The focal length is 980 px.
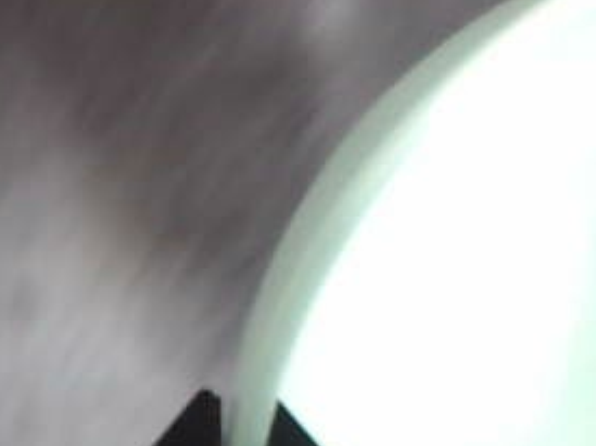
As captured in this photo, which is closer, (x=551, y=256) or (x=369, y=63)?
(x=551, y=256)

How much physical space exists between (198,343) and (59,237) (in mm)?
35

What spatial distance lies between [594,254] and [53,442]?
0.105 metres

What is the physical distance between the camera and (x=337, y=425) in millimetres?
158

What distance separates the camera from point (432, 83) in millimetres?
113

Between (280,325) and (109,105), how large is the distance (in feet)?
0.295

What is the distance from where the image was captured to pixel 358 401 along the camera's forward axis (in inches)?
6.34

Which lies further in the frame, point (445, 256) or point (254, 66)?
point (254, 66)

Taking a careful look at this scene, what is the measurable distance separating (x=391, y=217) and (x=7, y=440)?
85 mm

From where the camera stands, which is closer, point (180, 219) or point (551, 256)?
point (551, 256)

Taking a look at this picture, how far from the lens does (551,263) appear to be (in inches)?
6.75

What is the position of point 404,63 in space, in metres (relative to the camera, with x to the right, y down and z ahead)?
(0.022, -0.033, 0.205)

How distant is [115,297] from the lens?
189mm

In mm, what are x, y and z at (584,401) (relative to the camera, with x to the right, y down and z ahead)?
(50, 31, 177)

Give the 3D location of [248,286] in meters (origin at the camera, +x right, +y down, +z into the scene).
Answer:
(-0.010, 0.013, 0.198)

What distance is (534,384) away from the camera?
17.5 centimetres

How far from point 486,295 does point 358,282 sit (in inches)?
0.99

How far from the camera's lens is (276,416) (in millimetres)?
115

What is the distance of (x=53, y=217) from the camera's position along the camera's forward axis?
0.183 meters

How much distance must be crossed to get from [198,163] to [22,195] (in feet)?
0.113

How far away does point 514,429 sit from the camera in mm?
174
